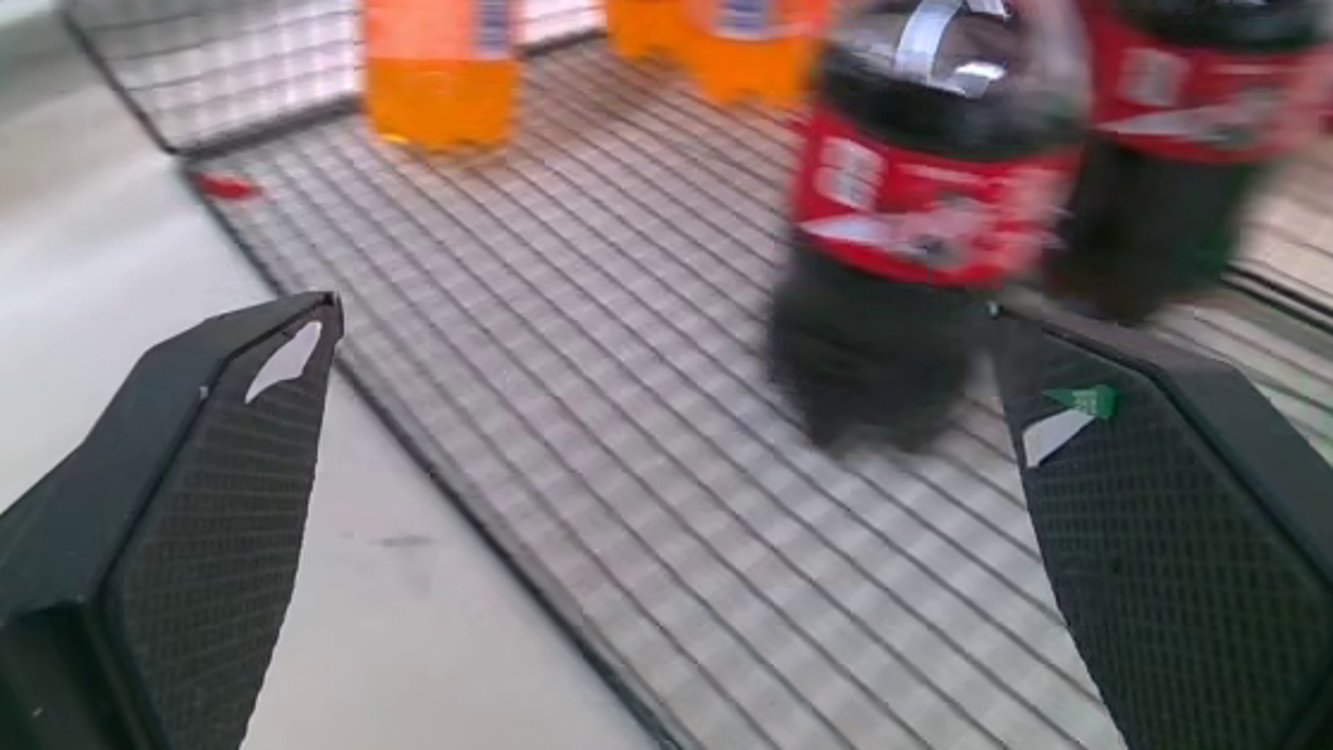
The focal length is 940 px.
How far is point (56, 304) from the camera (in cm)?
30.8
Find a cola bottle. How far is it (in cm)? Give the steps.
Position in the image: (942, 127)
Edge pixels: (813, 100), (1071, 164)
Size in the image = √((1071 - 813)² + (164 - 100)²) = 266 px
Physical size ≈ 5.9 cm
Depth = focal length × physical size / size in the image = 940 × 5.9 / 266 = 20.8 cm
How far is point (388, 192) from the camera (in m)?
0.36
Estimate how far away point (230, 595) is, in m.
0.07
